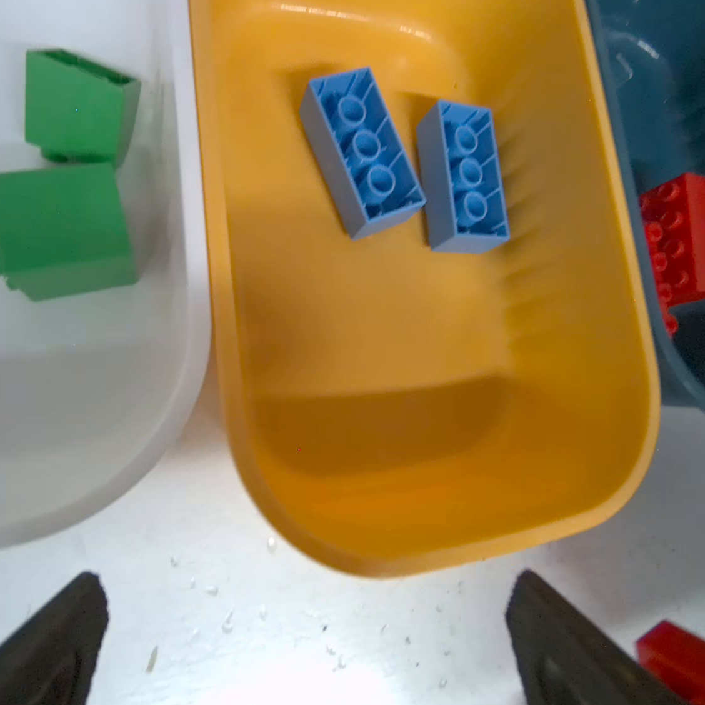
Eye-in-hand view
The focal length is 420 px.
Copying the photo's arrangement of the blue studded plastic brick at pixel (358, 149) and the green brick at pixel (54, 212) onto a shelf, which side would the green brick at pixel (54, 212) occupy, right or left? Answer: left
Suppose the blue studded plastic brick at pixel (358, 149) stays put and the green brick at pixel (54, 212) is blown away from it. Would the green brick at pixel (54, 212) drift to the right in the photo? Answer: no
